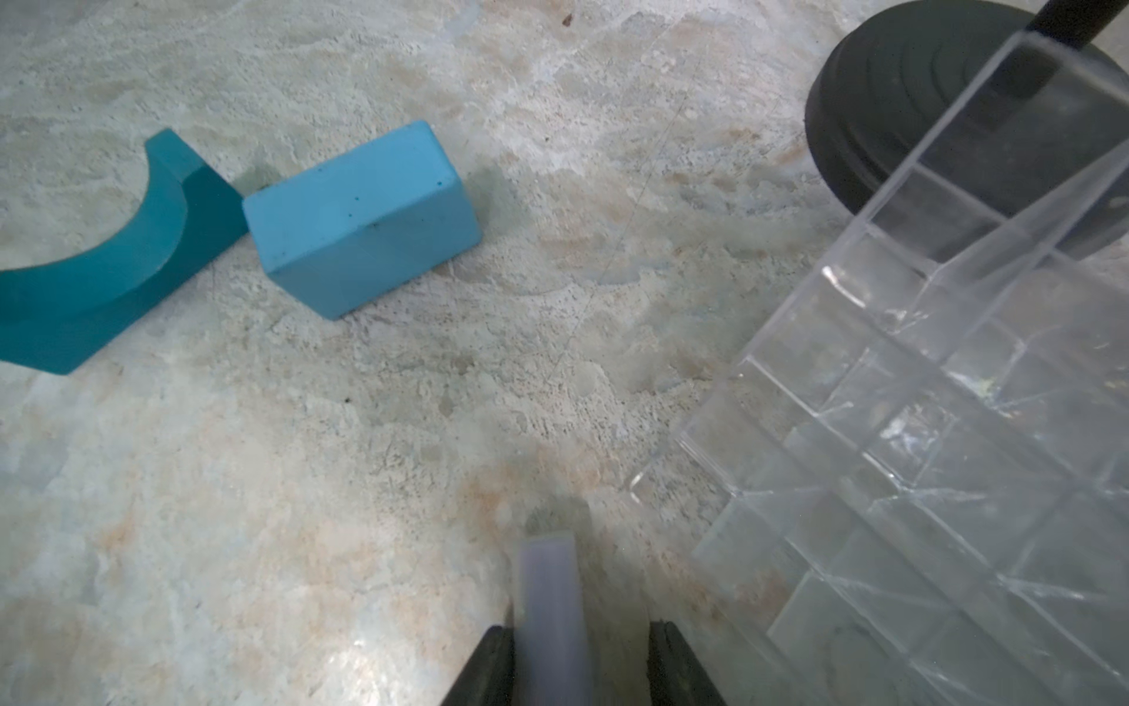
Input: Give the depth of the blue block at (358, 224) relative to the camera. (in meters) No need to be exact.
Output: 0.10m
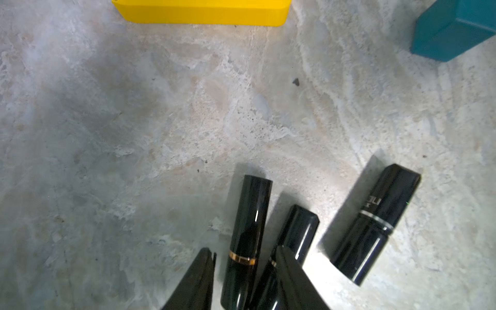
Input: Give the depth of the black lipstick at (362, 243) relative to the camera. (in meters) No need to be exact.
Output: 0.11m
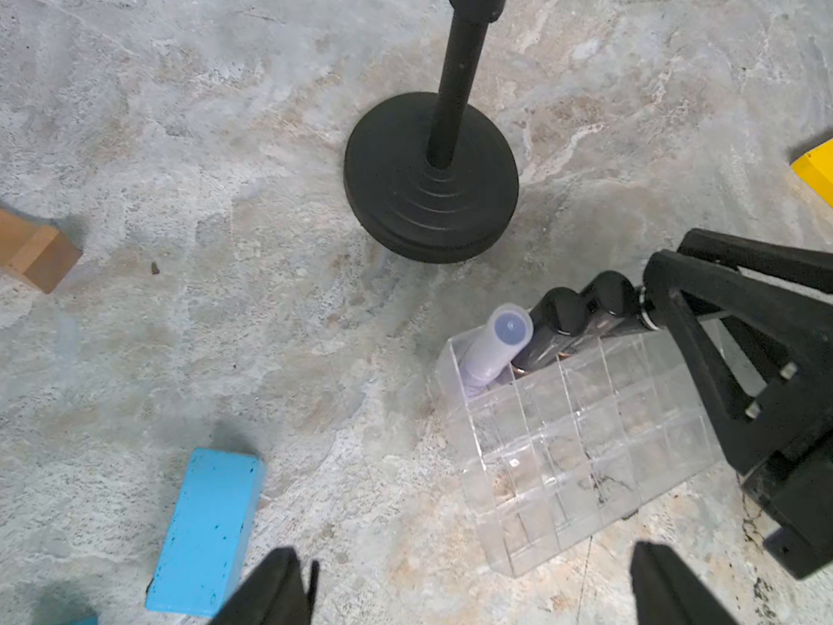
Input: Give the depth of the small blue cube at (206, 543) relative to the camera. (in meters) No need to be exact.
Output: 0.21m
